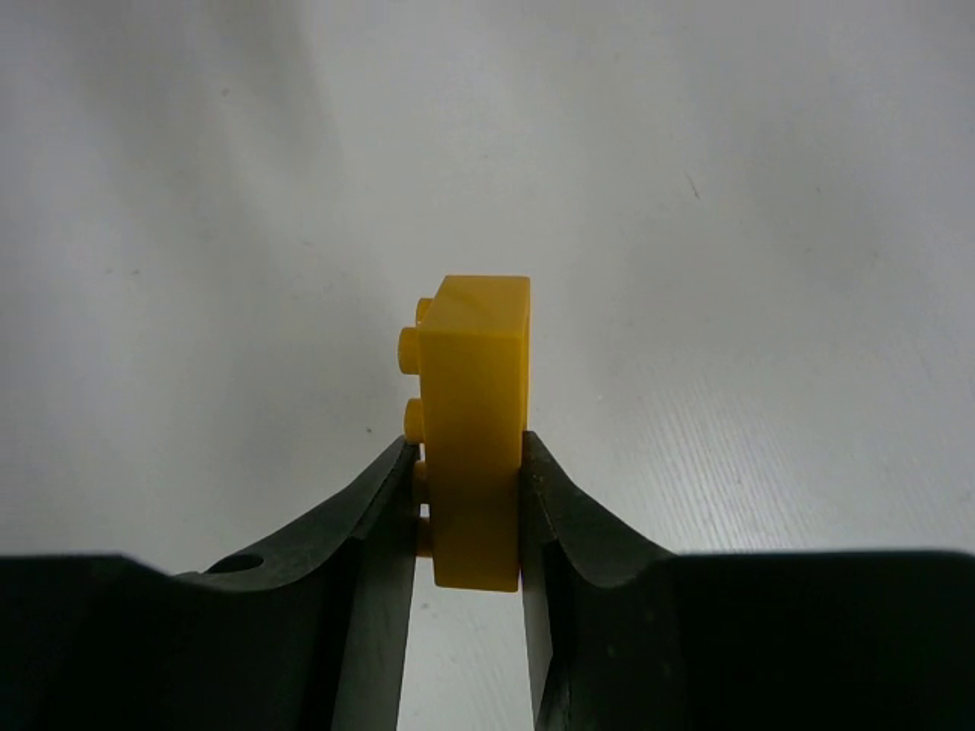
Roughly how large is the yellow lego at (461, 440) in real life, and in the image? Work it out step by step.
Physical span ~ 6.9 cm
Edge pixels: (458, 587), (466, 275)
Span in the image = sqrt((466 - 458)**2 + (587 - 275)**2) = 312 px
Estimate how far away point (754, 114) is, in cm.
32.1
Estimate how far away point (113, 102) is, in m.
0.35
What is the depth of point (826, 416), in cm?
29.8
